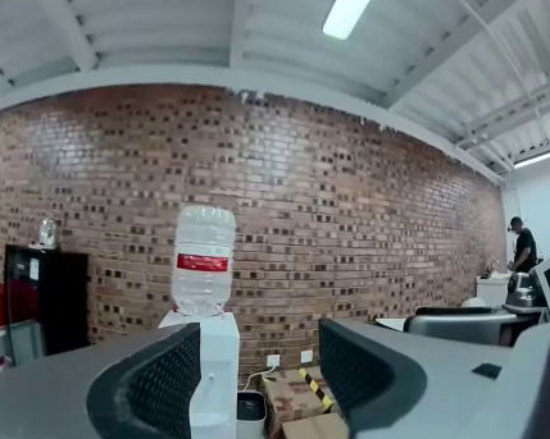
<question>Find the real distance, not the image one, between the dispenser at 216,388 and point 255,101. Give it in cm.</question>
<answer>Approximately 184 centimeters.</answer>
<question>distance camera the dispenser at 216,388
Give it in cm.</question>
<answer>Approximately 57 centimeters.</answer>
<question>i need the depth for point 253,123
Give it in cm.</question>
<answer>Approximately 141 centimeters.</answer>
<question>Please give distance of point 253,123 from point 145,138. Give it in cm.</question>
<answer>Approximately 81 centimeters.</answer>
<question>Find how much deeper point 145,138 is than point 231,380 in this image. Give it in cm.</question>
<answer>Approximately 60 centimeters.</answer>
